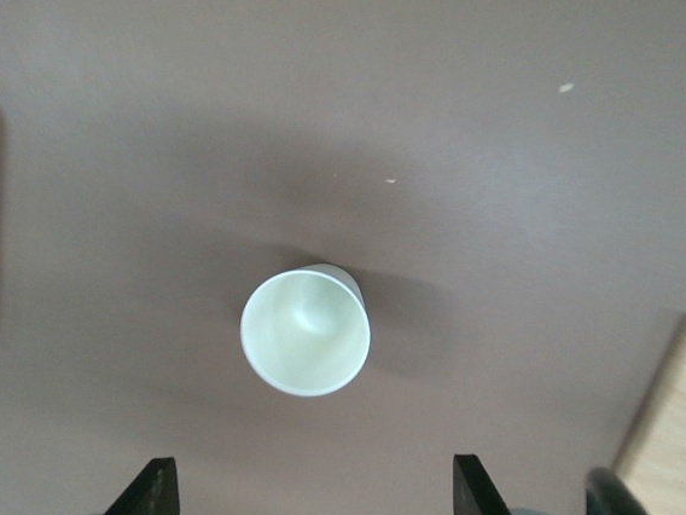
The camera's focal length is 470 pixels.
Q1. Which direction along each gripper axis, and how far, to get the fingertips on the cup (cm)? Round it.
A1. left by 2 cm; up by 2 cm; forward by 19 cm

